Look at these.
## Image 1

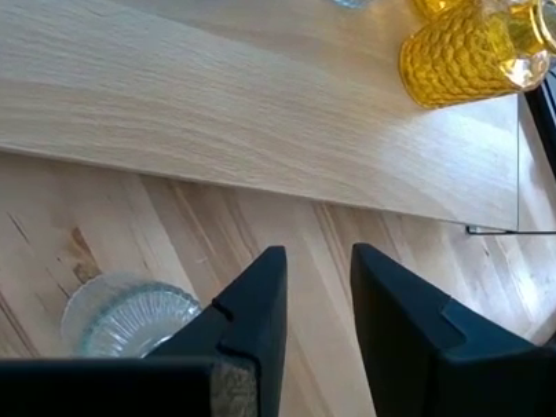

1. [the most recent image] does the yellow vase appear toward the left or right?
right
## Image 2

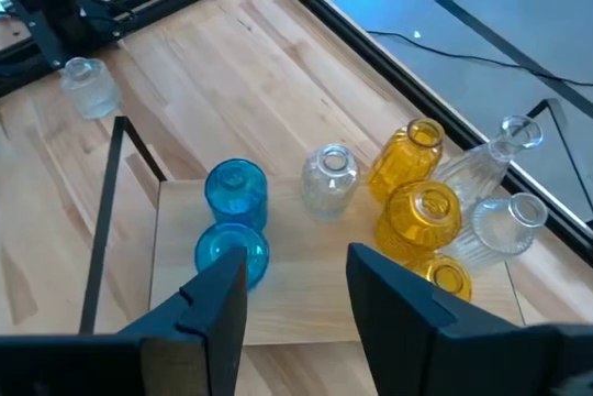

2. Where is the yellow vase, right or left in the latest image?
right
